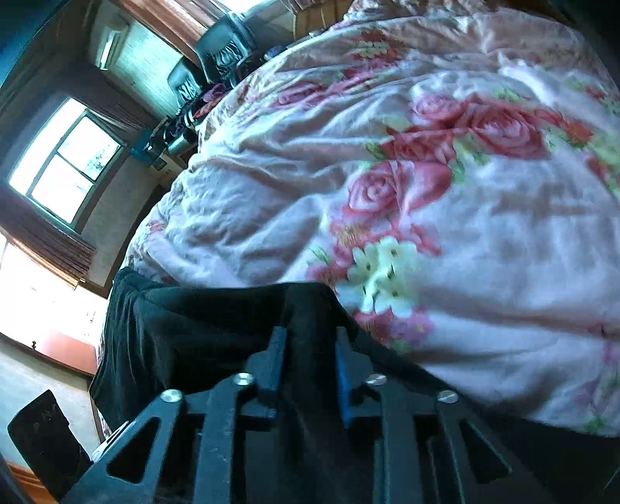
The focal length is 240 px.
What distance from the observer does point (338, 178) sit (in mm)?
195

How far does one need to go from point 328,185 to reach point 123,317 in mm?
260

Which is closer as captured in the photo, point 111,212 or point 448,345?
point 448,345

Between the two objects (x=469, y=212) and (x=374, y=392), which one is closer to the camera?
(x=374, y=392)

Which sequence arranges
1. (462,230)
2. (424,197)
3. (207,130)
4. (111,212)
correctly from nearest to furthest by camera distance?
(462,230), (424,197), (207,130), (111,212)

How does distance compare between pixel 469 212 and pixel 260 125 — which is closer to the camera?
pixel 469 212

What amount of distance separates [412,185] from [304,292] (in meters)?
0.109

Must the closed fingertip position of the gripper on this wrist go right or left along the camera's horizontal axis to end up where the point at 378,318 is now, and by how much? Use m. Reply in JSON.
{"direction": "right", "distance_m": 0.040}

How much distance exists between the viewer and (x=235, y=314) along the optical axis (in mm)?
143

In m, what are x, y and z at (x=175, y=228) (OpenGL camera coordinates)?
(-0.163, 0.052, -0.258)

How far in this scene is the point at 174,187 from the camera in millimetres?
320

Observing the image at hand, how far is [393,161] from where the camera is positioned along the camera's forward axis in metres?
0.168

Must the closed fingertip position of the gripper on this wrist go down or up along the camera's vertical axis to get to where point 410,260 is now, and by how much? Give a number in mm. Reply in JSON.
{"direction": "up", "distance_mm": 42}

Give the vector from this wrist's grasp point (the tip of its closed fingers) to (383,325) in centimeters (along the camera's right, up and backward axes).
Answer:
(4.2, 0.5, -0.1)

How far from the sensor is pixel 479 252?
10.9 centimetres

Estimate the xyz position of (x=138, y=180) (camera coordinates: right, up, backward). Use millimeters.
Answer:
(-2332, 1239, -2490)

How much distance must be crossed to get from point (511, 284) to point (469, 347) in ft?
0.134

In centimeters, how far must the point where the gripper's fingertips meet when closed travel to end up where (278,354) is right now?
4.0

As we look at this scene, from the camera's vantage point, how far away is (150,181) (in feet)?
8.602

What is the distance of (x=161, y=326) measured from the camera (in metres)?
0.150

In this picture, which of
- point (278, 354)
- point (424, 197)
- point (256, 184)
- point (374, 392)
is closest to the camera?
point (374, 392)

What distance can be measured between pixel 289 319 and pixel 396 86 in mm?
277

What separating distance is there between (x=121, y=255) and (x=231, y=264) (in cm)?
328.4

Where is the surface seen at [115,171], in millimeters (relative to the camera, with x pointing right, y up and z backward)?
(-2594, 1340, -2209)

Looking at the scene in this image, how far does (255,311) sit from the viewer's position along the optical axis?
140 millimetres

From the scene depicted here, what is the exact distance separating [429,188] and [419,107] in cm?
10.5

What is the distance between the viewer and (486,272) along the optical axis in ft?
0.335
